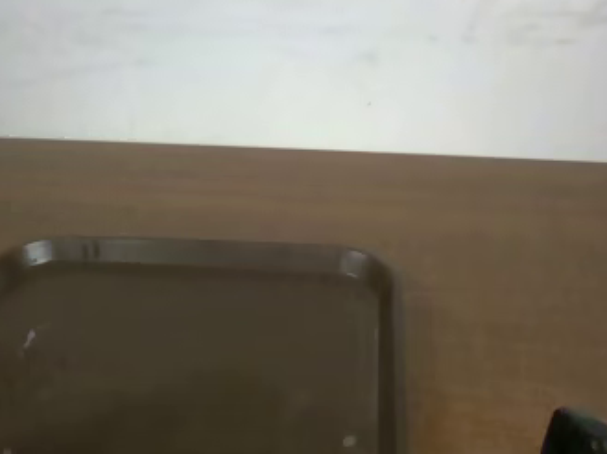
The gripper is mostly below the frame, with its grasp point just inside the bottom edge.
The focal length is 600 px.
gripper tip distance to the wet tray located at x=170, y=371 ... 272 millimeters
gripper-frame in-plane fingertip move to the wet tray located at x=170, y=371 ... left 50 millimeters; down 161 millimeters
